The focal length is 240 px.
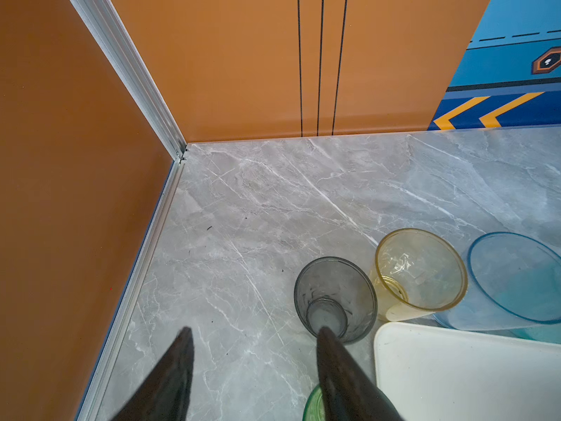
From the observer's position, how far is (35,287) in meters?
0.304

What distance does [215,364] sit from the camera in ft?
1.163

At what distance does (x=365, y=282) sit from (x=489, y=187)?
35.6cm

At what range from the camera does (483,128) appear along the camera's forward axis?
1.751ft

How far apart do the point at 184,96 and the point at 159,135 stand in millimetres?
118

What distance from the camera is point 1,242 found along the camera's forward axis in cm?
26.4

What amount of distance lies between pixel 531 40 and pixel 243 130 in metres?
0.530

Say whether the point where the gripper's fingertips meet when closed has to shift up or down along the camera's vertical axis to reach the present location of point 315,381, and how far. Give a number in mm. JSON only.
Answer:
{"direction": "down", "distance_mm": 171}

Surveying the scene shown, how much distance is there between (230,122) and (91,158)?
308 millimetres

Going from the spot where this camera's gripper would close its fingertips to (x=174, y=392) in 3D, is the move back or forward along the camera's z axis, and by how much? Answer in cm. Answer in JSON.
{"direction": "back", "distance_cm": 2.4}

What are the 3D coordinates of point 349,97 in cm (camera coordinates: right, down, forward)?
(14.1, -22.4, 51.0)

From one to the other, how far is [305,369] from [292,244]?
0.591 ft

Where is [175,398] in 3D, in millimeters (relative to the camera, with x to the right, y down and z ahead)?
(-33, 55, 71)

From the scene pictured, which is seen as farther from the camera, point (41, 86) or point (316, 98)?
point (316, 98)

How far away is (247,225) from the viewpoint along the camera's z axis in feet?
1.532

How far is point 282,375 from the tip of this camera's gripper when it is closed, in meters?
0.301

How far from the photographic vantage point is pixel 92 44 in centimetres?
38.1

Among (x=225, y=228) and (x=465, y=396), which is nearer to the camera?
(x=465, y=396)

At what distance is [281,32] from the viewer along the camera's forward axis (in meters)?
0.415

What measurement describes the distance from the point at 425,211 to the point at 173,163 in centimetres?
59.2

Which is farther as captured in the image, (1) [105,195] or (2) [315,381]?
(1) [105,195]

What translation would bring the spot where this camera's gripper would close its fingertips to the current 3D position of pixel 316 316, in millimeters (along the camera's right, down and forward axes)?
(64, 102, 279)

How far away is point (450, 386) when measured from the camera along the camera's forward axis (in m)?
0.324

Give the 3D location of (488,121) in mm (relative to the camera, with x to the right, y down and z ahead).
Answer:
(431, -176, 542)

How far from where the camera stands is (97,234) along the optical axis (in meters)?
0.402
